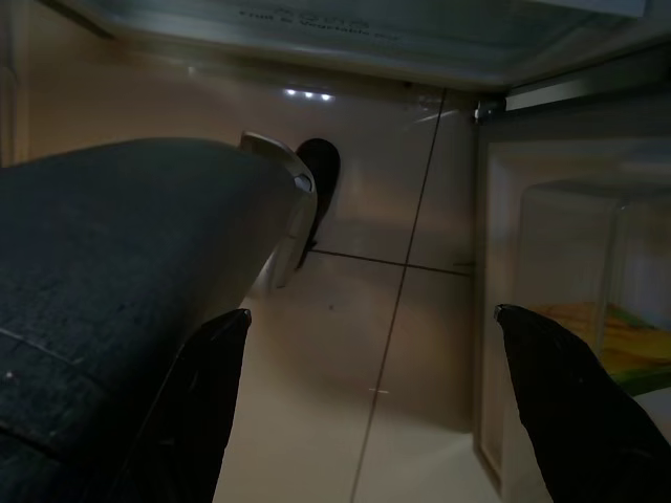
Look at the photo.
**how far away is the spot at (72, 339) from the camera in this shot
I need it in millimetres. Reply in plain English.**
The spot at (72, 339) is at a depth of 77 millimetres.

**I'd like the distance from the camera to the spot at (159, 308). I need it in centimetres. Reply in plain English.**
From the lens, the spot at (159, 308) is about 9.5 centimetres away.

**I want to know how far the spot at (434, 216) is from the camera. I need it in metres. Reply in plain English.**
Relative to the camera, the spot at (434, 216) sits at a depth of 0.592 metres.

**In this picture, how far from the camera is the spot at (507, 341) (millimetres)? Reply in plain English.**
From the lens, the spot at (507, 341) is about 107 millimetres away.

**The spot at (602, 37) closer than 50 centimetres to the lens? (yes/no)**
Yes

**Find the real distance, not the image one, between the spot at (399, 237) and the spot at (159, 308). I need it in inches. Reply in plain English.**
As the crow flies, the spot at (399, 237) to the spot at (159, 308) is 20.6 inches.

